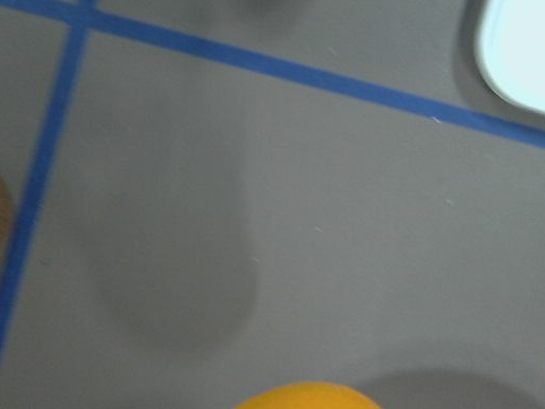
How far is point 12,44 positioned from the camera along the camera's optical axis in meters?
0.243

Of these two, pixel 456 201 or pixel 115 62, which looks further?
pixel 456 201

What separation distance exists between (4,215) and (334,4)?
198 millimetres

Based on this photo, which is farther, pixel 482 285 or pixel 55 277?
pixel 482 285

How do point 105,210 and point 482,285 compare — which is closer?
point 105,210

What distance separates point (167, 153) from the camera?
25.3 centimetres

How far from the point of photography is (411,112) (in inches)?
10.50

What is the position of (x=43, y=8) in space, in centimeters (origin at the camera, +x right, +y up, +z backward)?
(-11.5, 9.8, -24.4)

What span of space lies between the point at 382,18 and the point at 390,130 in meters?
0.060

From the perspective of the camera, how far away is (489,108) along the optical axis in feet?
0.891

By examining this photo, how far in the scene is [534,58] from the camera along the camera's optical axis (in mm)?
270

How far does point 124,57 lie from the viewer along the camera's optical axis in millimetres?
249

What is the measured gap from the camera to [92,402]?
250mm

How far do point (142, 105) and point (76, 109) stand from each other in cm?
3.2

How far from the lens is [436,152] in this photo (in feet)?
0.882

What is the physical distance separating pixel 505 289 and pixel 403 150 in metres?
0.097

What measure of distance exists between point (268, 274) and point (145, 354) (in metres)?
0.076

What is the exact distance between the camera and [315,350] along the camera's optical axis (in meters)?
0.263

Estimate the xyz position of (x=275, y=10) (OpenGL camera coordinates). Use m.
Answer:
(0.001, 0.102, -0.257)

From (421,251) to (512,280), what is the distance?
56 mm

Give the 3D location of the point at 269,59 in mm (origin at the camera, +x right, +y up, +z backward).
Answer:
(-1, 76, -258)
